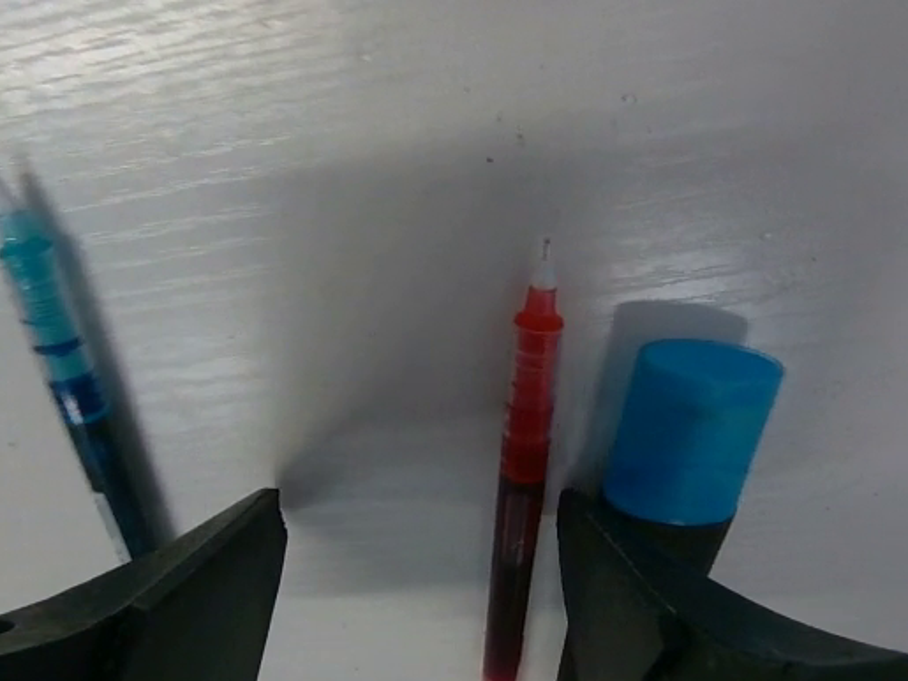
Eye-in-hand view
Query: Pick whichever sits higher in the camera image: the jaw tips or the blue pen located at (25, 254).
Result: In the camera image, the blue pen located at (25, 254) appears higher than the jaw tips.
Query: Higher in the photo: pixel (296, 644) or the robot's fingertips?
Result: In the photo, the robot's fingertips appear higher than pixel (296, 644).
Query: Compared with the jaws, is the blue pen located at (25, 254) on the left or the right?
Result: Easy: left.
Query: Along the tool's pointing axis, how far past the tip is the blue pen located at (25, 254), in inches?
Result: Close to 0.6 inches.
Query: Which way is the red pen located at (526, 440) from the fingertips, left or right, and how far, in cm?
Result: Roughly 2.2 centimetres right.
